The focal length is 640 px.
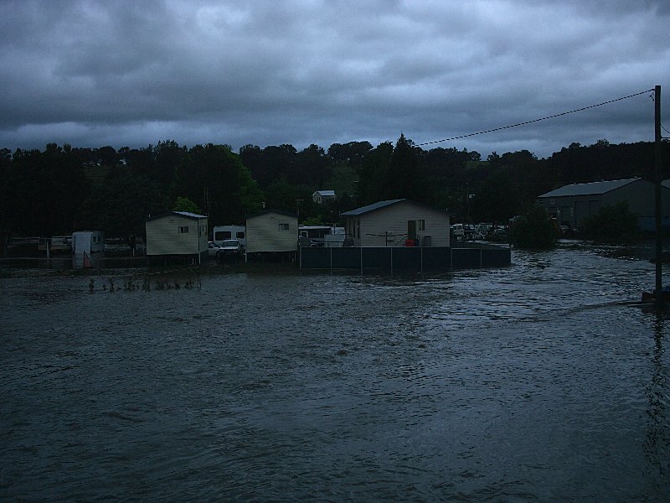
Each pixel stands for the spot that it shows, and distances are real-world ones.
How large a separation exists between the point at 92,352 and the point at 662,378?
14003 millimetres

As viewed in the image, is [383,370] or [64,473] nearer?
[64,473]

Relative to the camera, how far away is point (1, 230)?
68562 mm

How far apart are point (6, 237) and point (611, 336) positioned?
60.1 metres

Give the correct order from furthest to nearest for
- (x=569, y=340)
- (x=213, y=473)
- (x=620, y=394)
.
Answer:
(x=569, y=340) → (x=620, y=394) → (x=213, y=473)

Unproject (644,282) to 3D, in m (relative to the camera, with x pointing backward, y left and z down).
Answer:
(-32.12, -15.50, 1.53)

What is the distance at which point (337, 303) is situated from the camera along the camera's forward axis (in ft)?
85.0

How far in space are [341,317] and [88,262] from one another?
29.6 m

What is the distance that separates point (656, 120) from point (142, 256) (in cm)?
4336

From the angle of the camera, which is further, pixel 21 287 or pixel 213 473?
pixel 21 287

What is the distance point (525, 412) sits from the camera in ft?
38.1

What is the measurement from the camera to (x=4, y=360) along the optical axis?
16.5 m

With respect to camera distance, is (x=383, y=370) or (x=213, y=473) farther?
(x=383, y=370)

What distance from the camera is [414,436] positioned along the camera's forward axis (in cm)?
1055

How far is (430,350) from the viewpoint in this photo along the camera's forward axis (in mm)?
17094

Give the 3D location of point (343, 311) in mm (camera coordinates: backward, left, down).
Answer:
(-23875, -327, 2229)

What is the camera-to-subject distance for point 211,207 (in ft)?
245

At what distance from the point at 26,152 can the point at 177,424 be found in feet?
221

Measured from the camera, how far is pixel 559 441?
1021 cm

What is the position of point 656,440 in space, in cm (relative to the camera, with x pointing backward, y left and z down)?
(-1009, -505, 297)

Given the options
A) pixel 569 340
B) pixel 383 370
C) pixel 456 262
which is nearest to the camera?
pixel 383 370

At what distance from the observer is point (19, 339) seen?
768 inches

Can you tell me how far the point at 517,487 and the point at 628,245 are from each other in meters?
60.4
